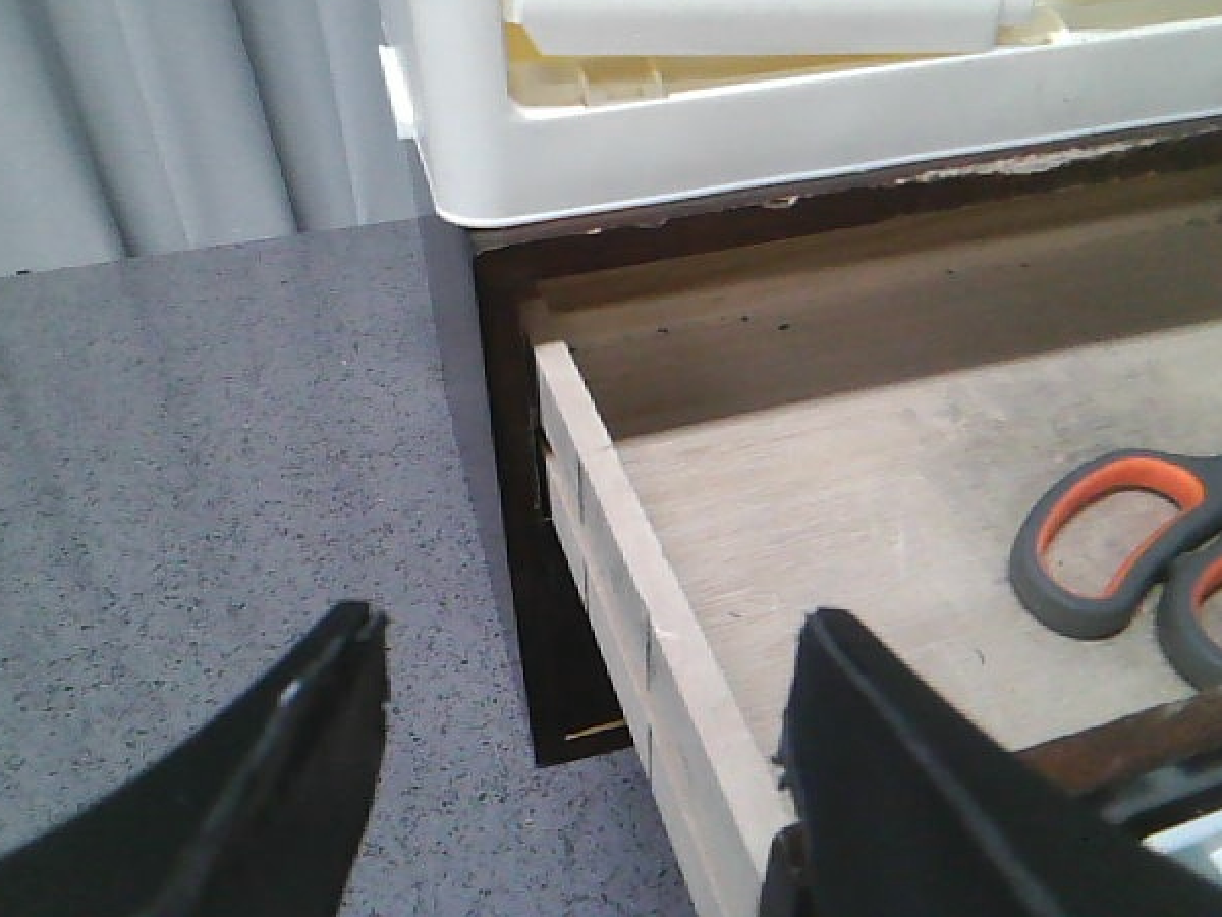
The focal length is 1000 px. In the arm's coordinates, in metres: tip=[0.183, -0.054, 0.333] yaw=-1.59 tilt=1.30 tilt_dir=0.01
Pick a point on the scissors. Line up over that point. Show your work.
Scissors: at (1204, 486)
Going straight down, the gripper lands: below the image
Error right in the image ≈ 0.169 m
Error up in the image ≈ 0.143 m
Image right, in the arm's axes = (cos(yaw), sin(yaw)) = (cos(-1.59), sin(-1.59)) = (-0.019, -1.000)
Image up, in the arm's axes = (-sin(yaw), cos(yaw)) = (1.000, -0.019)
Move = error right · image right + error up · image up = 0.169 · (-0.019, -1.000) + 0.143 · (1.000, -0.019) = (0.140, -0.172) m
Goal = tip + move = (0.183, -0.054) + (0.140, -0.172) = (0.323, -0.226) m
Length of the move = √(0.140² + (-0.172)²) = 0.222 m
Already lined up (within 0.02 m)? 0.222 ≥ 0.02, so no
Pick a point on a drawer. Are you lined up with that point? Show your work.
Drawer: at (791, 428)
Going straight down, the gripper lands: below the image
Error right in the image ≈ 0.059 m
Error up in the image ≈ 0.179 m
Image right, in the arm's axes = (cos(yaw), sin(yaw)) = (cos(-1.59), sin(-1.59)) = (-0.019, -1.000)
Image up, in the arm's axes = (-sin(yaw), cos(yaw)) = (1.000, -0.019)
Move = error right · image right + error up · image up = 0.059 · (-0.019, -1.000) + 0.179 · (1.000, -0.019) = (0.178, -0.062) m
Goal = tip + move = (0.183, -0.054) + (0.178, -0.062) = (0.361, -0.116) m
Length of the move = √(0.178² + (-0.062)²) = 0.188 m
Lined up (within 0.02 m)? 0.188 ≥ 0.02, so no
